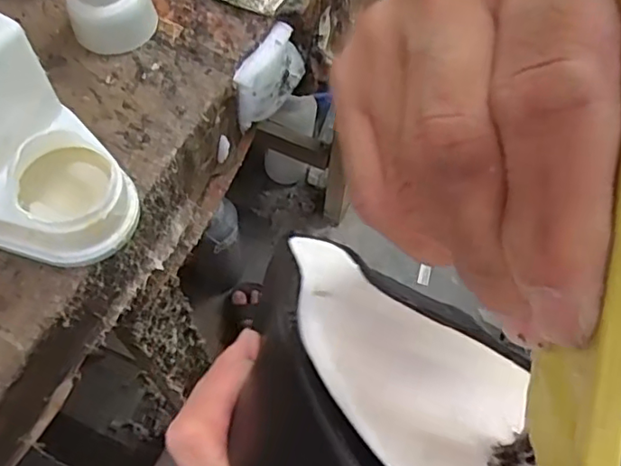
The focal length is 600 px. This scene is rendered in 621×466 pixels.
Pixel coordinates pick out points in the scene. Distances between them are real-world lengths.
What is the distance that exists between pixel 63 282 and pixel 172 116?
159 mm

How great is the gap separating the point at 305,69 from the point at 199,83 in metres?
0.139

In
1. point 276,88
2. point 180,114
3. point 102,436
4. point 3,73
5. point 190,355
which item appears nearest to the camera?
point 3,73

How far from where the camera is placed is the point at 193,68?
50.4 cm

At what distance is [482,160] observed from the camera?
0.100 meters

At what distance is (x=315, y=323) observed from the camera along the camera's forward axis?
16.3 centimetres

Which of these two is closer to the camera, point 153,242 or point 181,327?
point 153,242

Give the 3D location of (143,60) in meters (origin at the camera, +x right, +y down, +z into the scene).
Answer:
(-0.142, -0.147, 0.507)

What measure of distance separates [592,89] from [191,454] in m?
0.139

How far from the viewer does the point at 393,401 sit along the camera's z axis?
0.142m

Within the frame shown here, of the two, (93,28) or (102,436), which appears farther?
(102,436)

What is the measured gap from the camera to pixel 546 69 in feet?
0.303

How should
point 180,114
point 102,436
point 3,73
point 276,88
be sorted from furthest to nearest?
point 102,436
point 276,88
point 180,114
point 3,73

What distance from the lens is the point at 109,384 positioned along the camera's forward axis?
1.043 metres

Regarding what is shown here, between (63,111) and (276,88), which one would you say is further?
(276,88)

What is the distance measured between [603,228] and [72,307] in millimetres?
379

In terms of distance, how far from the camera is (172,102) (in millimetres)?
485

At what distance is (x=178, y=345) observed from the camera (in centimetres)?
64.7

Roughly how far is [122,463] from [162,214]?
663 mm

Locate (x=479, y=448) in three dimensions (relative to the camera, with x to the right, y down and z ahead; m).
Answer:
(0.039, 0.049, 0.136)

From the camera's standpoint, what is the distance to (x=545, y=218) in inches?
3.77

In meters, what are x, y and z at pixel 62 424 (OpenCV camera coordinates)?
(-0.419, 0.324, 1.005)

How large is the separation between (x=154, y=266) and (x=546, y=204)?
433mm
